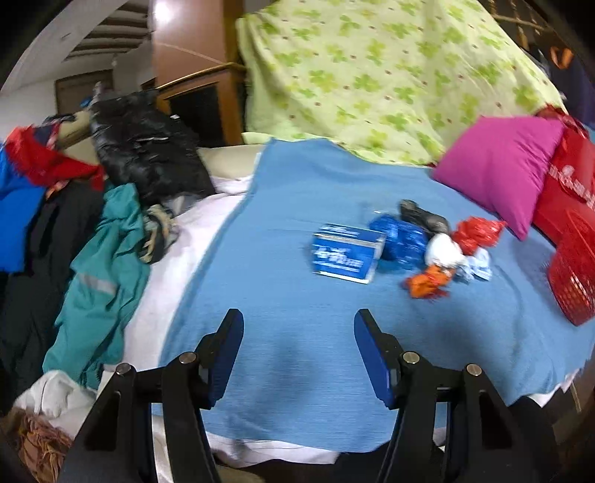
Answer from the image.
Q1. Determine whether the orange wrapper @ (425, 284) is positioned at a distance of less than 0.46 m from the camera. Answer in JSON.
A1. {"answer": true}

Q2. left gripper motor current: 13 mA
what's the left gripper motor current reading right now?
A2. 13 mA

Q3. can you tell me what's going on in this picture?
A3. two black gripper arms reach over a bed with a blue blanket, where a blue and white box sits by some crumpled colorful wrappers, with piles of clothes on the left and a magenta pillow on the right.

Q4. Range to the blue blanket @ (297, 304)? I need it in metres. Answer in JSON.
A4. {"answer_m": 0.290}

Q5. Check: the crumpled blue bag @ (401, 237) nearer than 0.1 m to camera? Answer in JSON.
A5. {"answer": false}

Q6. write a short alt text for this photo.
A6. two black grippers over a cluttered bed with a blue blanket, crumpled wrappers and a magenta pillow.

